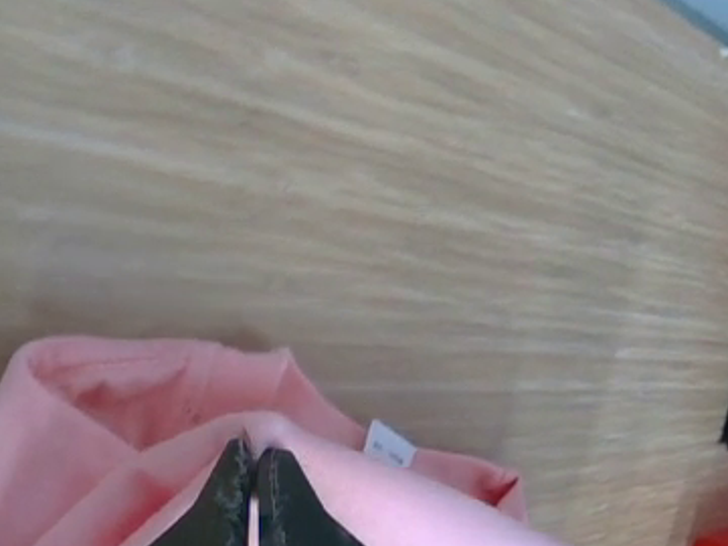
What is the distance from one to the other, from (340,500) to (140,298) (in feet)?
0.253

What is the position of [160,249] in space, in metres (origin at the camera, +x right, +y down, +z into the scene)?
(-0.056, -0.006, 0.216)

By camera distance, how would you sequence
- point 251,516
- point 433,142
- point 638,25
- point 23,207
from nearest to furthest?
1. point 251,516
2. point 23,207
3. point 433,142
4. point 638,25

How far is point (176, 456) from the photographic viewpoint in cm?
19.6

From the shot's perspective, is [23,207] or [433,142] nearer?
[23,207]

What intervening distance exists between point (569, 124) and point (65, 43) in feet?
0.703

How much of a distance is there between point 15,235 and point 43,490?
0.213 ft

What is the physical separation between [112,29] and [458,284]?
0.528 ft

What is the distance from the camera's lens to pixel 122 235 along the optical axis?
0.207 meters

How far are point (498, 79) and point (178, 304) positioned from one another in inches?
5.93

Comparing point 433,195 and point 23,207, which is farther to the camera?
point 433,195

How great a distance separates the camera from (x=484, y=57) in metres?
0.296

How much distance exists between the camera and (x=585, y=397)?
0.389m

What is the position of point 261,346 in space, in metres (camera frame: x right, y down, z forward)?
(-0.032, 0.023, 0.247)

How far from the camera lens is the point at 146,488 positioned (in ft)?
0.628

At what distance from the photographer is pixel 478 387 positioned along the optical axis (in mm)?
328

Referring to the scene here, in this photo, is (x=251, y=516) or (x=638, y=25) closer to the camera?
(x=251, y=516)

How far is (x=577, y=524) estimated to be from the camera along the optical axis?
16.11 inches

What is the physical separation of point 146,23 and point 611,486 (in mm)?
340

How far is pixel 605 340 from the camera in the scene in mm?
392

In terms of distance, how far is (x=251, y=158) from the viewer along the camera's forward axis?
0.765ft

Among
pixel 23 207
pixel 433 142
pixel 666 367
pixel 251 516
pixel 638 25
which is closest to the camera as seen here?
pixel 251 516

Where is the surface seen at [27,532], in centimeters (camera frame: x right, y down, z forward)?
(-8.6, 6.6, 18.9)
